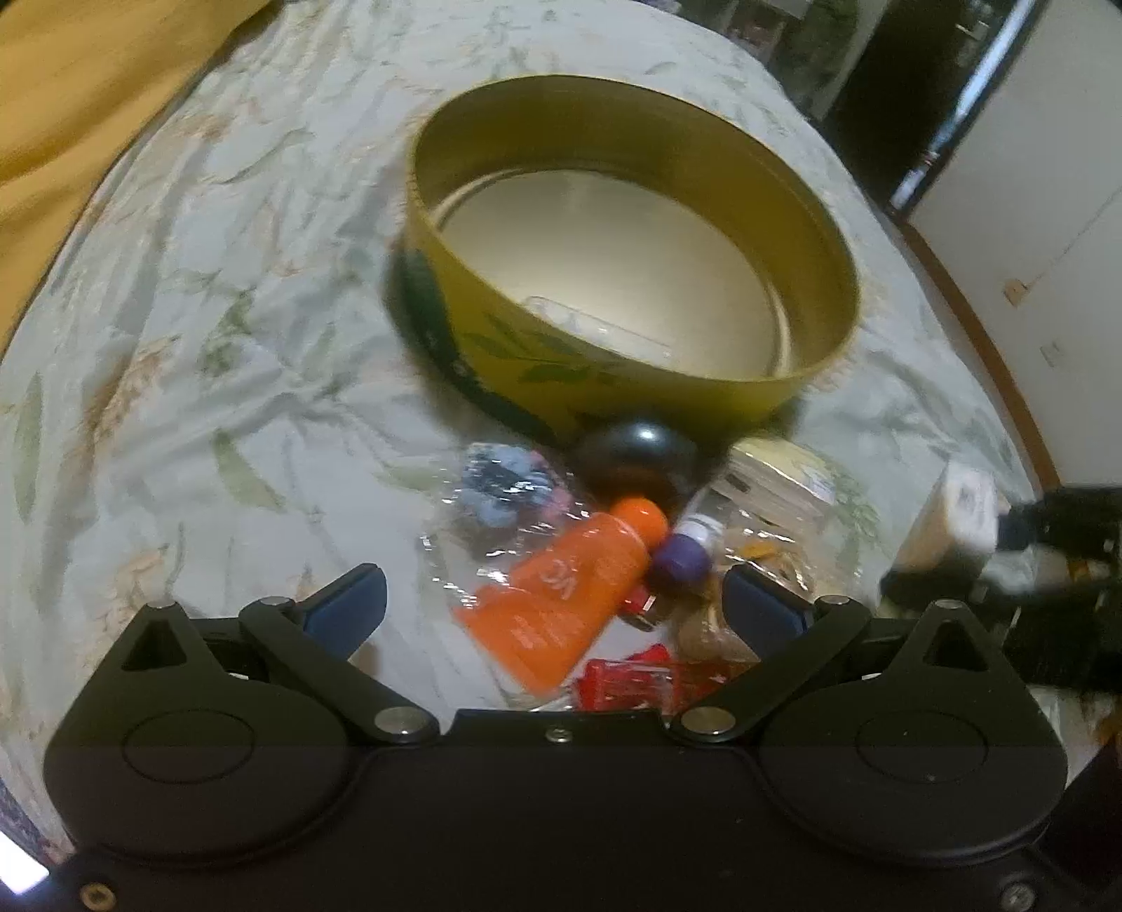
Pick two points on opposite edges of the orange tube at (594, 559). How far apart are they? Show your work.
Real size ≈ 9.6 cm
Endpoints: (495, 659), (652, 503)
Size in the image = √((652 - 495)² + (659 - 503)²) = 221 px
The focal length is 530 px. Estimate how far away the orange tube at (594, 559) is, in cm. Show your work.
Depth = focal length · real size / size in the image = 530 · 9.6 / 221 = 23.0 cm
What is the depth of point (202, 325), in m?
0.232
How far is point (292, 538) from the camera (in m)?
0.202
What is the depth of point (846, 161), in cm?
221.9
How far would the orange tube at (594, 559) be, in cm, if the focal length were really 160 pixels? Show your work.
Depth = focal length · real size / size in the image = 160 · 9.6 / 221 = 7.0 cm
